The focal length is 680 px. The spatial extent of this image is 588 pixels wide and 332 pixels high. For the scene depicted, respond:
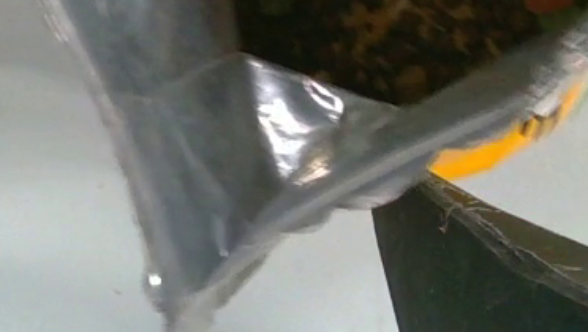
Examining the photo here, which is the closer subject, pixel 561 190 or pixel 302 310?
pixel 561 190

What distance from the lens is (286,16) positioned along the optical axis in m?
0.273

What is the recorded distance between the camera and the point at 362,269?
1.435ft

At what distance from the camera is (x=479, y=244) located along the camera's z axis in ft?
0.338

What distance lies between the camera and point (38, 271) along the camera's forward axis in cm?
47.9

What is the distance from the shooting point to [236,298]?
0.456 m

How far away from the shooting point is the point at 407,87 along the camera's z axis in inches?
10.01

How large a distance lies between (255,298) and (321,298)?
43mm

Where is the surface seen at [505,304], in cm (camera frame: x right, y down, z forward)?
(2.7, 1.8, 9.7)

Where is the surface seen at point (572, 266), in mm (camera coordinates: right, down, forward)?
(34, 12, 94)

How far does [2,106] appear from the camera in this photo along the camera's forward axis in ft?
1.488

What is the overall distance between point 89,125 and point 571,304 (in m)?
0.403

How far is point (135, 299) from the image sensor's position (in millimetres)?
470

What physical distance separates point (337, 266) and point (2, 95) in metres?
0.254

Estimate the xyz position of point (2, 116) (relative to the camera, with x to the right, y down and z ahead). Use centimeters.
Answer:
(-20.6, -3.4, 45.5)

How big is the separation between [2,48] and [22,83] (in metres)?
0.029

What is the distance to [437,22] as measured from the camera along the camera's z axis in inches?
9.81

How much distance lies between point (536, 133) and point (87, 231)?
11.37 inches

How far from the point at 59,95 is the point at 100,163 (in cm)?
5.4
